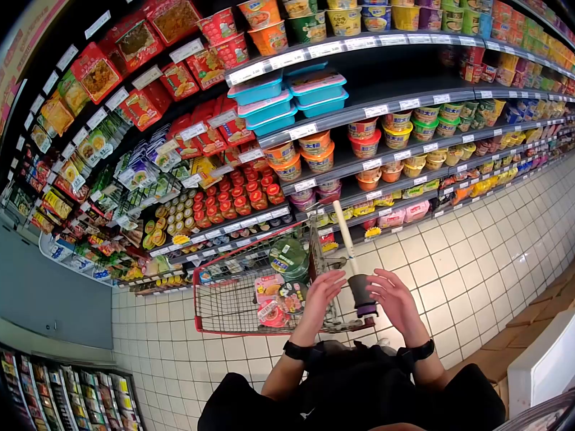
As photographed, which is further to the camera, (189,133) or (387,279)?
(189,133)

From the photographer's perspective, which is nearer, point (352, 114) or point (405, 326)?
point (405, 326)

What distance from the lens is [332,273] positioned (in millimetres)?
550

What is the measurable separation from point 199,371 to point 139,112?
1.994 meters

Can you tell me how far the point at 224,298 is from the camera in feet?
4.279

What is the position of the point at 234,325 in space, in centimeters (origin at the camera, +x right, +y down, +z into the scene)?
(-33.0, 66.8, 121.6)

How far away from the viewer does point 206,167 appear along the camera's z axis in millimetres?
1027

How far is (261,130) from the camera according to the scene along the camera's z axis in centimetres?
73.7

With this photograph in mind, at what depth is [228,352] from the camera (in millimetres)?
1564

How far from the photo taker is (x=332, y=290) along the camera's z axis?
0.548m

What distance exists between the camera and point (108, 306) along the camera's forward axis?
2.033m

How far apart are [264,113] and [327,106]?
220 millimetres

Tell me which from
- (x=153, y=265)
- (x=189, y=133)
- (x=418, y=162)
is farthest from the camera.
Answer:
(x=153, y=265)

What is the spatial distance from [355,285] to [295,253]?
0.311 meters

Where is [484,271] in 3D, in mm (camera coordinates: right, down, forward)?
(1731, 504, 1336)

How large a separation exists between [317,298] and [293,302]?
1.206ft

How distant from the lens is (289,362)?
1.428 feet

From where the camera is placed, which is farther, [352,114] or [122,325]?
[122,325]

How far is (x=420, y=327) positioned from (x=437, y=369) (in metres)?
0.125

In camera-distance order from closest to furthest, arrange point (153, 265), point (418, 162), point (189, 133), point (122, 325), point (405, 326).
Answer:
point (405, 326) < point (189, 133) < point (418, 162) < point (153, 265) < point (122, 325)

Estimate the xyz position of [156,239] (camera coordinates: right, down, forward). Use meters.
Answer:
(-0.837, 0.155, 1.242)

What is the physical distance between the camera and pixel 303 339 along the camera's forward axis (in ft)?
1.499

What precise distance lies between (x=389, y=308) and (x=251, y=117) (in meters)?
0.682
